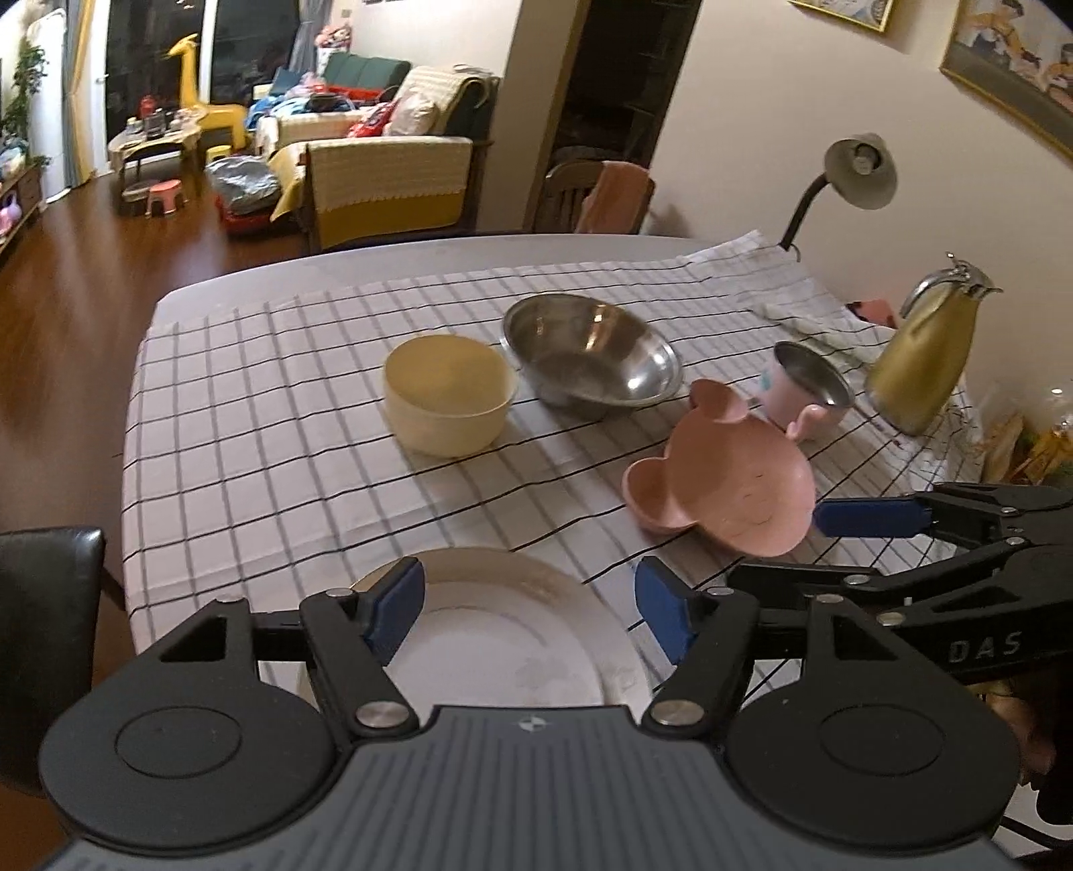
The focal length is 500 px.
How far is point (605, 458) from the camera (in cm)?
46.1
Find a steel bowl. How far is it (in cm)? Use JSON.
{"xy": [590, 354], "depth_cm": 55.9}
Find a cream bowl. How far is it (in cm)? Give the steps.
Position in the image: (445, 391)
Edge pixels: (383, 396), (514, 396)
Span in pixels = 514 - 383 = 131 px
Actual span ~ 11.1 cm
Depth = focal length * actual span / span in pixels = 500 * 11.1 / 131 = 42.4 cm
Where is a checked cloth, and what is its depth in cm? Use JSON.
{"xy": [267, 415], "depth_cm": 40.8}
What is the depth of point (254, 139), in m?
2.914
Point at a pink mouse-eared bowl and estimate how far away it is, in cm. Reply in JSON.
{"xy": [724, 479], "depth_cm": 47.4}
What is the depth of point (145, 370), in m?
0.406
